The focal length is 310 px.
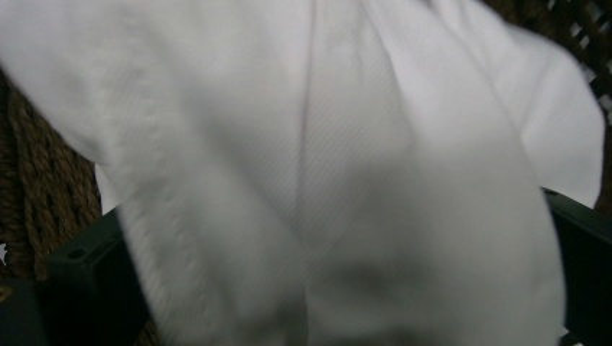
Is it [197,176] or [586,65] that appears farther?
[586,65]

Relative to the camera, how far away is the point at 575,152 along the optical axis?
0.112 metres

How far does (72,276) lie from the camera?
0.061 meters

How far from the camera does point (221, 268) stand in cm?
7.0

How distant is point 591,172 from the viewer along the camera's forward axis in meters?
0.110

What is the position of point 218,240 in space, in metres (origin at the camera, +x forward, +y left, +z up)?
(0.071, 0.020, -0.015)

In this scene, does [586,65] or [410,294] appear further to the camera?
[586,65]

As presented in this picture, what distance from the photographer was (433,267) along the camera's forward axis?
2.78 inches

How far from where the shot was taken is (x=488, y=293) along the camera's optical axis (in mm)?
70

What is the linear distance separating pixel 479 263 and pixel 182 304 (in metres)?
0.067

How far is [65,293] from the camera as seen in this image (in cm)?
6.2

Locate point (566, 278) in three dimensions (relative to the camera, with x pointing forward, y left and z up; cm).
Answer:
(7.4, -6.2, -2.5)

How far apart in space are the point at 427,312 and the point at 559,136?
9.0 centimetres

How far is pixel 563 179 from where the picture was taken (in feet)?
0.364

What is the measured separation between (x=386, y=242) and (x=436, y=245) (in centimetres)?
1.1

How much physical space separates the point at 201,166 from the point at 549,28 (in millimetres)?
143

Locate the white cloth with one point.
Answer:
(325, 179)
